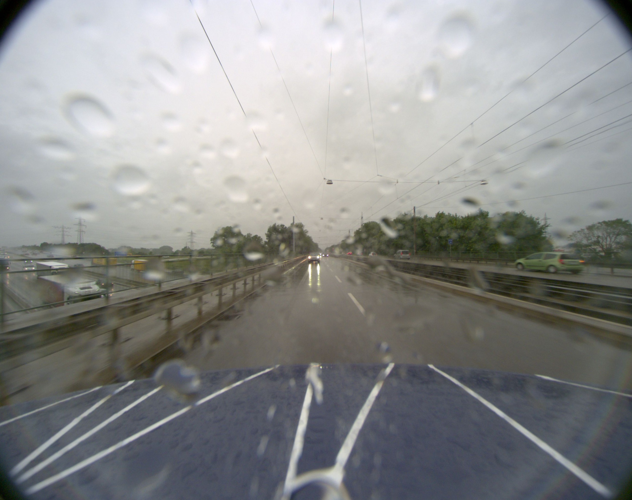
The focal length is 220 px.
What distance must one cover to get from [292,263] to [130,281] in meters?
21.2

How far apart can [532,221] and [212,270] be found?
65739 mm

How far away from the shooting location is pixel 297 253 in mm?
73344

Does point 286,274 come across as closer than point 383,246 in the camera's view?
Yes

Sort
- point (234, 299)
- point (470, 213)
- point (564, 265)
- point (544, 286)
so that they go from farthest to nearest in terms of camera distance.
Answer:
point (470, 213)
point (564, 265)
point (544, 286)
point (234, 299)

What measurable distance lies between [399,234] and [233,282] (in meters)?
62.1

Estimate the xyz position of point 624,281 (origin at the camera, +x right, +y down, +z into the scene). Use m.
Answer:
(15.81, 1.48, 11.43)

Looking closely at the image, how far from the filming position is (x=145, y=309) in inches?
176

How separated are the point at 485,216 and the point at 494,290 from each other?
39379mm

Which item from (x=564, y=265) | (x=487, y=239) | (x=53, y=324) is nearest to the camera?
(x=53, y=324)

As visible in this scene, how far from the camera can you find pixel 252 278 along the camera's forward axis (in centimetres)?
1030

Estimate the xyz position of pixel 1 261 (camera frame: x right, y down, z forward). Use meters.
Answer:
(-96.33, 2.79, 67.73)

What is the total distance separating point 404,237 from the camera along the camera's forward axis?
59389 mm

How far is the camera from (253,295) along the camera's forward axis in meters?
8.48

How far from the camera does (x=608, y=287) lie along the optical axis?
951 cm

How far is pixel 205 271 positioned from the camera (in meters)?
13.3

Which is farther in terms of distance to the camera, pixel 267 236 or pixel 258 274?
pixel 267 236

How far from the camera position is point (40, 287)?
210 inches

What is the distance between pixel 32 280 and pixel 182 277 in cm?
577

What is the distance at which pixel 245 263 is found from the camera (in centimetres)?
2052

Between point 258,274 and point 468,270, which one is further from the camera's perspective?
point 468,270

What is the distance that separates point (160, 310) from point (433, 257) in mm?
50305

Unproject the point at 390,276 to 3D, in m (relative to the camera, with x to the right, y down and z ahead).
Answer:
(4.55, 1.49, 13.83)
